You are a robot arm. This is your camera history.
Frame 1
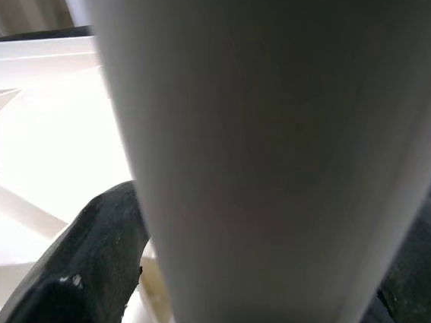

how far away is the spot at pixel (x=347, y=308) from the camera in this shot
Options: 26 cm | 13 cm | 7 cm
7 cm
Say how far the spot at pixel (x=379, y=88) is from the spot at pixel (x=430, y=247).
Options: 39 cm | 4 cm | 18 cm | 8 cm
4 cm
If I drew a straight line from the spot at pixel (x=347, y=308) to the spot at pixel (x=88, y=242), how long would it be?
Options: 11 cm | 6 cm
6 cm
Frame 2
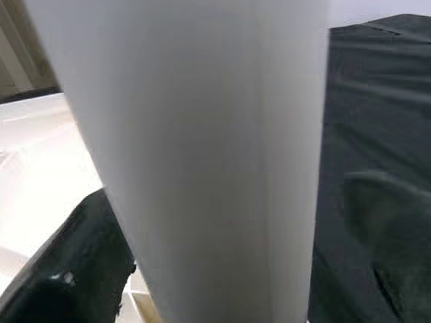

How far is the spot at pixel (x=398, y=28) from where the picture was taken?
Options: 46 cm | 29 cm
46 cm
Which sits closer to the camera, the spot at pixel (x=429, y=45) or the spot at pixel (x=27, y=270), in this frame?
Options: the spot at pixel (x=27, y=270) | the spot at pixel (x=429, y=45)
the spot at pixel (x=27, y=270)
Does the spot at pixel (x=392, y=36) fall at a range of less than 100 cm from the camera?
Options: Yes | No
Yes
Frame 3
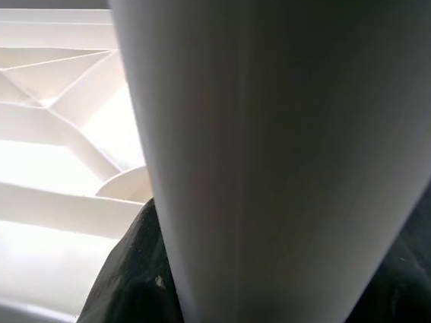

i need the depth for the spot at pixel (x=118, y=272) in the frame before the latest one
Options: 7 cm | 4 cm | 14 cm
7 cm
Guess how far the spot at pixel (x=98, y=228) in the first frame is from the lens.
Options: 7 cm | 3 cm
7 cm
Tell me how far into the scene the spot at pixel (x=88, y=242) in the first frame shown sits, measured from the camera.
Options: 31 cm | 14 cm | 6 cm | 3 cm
6 cm
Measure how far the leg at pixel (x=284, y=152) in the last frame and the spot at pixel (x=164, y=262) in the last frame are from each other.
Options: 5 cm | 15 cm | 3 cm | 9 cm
3 cm
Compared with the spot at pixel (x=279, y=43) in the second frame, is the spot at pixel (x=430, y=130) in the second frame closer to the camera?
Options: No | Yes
No
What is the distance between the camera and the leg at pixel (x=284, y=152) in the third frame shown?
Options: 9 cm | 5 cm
5 cm
